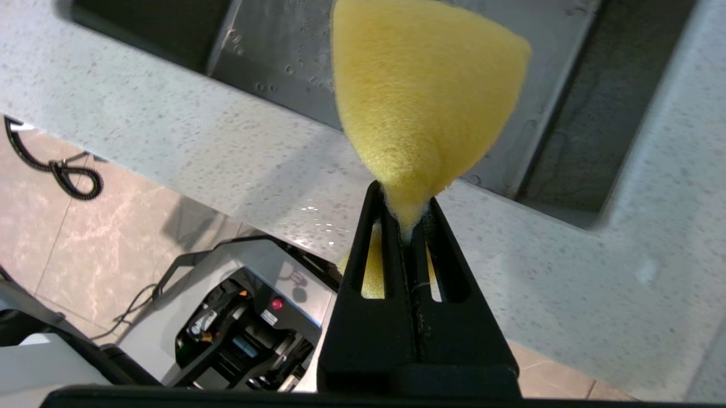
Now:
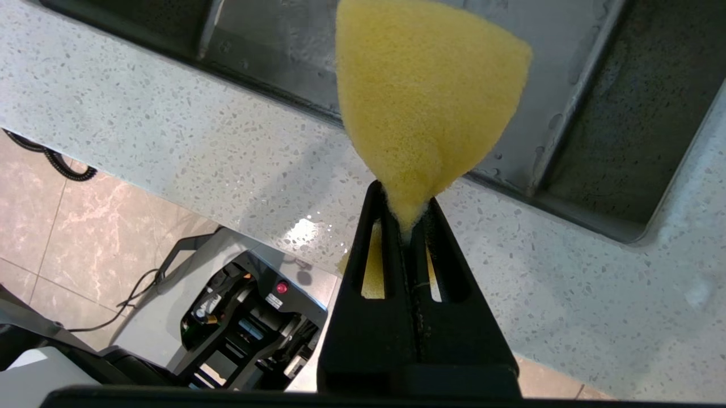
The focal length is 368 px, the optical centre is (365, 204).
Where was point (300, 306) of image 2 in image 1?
[295, 323]
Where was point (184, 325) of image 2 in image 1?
[178, 342]
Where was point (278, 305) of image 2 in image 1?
[273, 321]
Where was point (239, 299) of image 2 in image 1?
[235, 316]
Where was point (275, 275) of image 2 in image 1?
[271, 291]
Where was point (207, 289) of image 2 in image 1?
[203, 305]
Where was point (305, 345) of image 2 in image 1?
[299, 365]
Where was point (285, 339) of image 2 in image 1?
[278, 357]
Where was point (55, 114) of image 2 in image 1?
[78, 114]
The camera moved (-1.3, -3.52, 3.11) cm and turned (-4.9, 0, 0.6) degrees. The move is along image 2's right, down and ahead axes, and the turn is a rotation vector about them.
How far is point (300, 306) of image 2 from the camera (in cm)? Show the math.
Match in image 1: (295, 323)
Lens distortion: small
Without the rotation = (295, 323) rotated by (4.9, 0, -0.6) degrees = (298, 290)
Shift in y = 290 - 306 = -16 px
Pixels from centre = 290 - 204 = 86 px
Depth = (focal length * move down - pixels from centre * move ahead) / shift = (368 * (-3.52) - 86 * 3.11) / (-16) = (-1295.36 - 267.46) / (-16) = -1562.82 / (-16) = 97.7 cm
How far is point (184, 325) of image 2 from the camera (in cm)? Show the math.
Match in image 1: (178, 342)
Lens distortion: small
Without the rotation = (178, 342) rotated by (4.9, 0, -0.6) degrees = (184, 309)
Shift in y = 309 - 325 = -16 px
Pixels from centre = 309 - 204 = 105 px
Depth = (focal length * move down - pixels from centre * move ahead) / shift = (368 * (-3.52) - 105 * 3.11) / (-16) = (-1295.36 - 326.55) / (-16) = -1621.91 / (-16) = 101.4 cm
